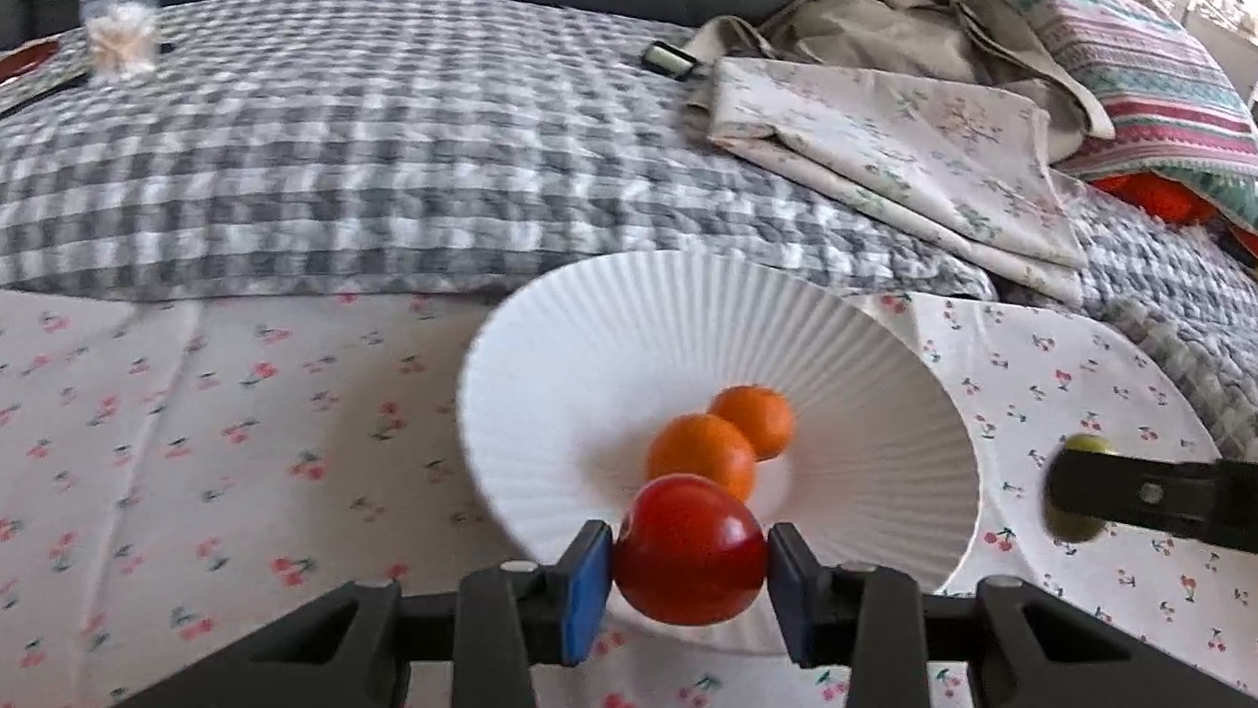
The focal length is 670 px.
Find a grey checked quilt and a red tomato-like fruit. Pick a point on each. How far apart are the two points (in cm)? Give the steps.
Grey checked quilt: at (386, 161), depth ≈ 31.7 cm
Red tomato-like fruit: at (689, 550), depth ≈ 13.5 cm
Gap in the image plane ≈ 22.1 cm
Depth gap = 31.7 − 13.5 = 18.2 cm
Distance = √(gap in the image plane² + depth gap²) = √(22.1² + 18.2²) = 28.6 cm
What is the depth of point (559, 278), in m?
0.297
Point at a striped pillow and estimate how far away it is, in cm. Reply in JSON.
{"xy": [1148, 74], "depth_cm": 51.6}
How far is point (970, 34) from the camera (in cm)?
60.1
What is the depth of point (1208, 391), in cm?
36.2
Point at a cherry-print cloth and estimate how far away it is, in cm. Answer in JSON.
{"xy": [206, 423], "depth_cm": 23.7}
